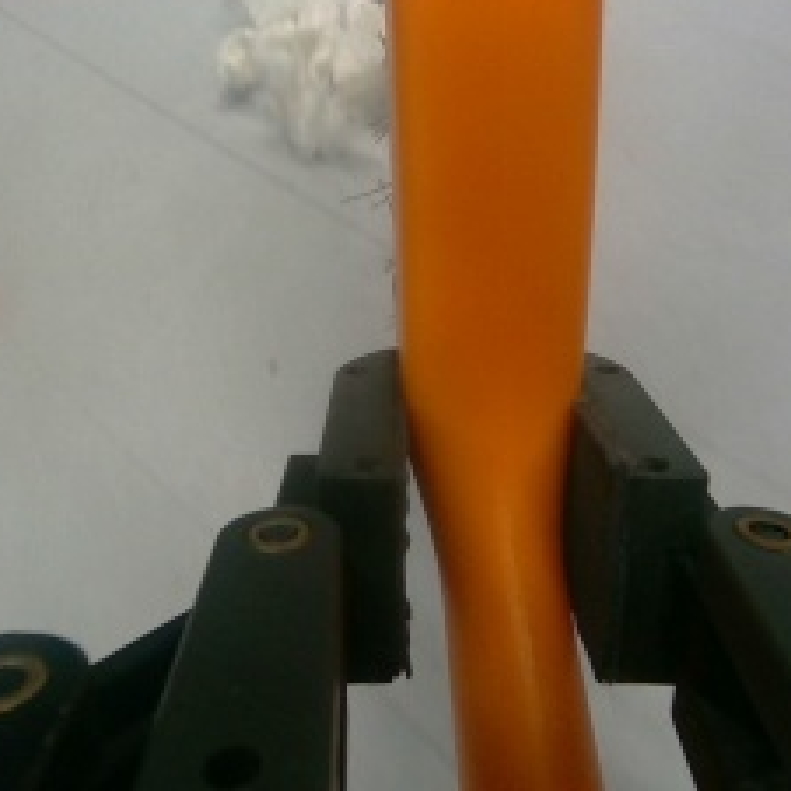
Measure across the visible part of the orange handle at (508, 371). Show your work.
Actual size ≈ 2.1 cm
Endpoints: (404, 371), (579, 371)
Size in pixels = 579 - 404 = 175 px
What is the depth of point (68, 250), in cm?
25.0
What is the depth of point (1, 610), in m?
0.208
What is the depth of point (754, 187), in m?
0.198
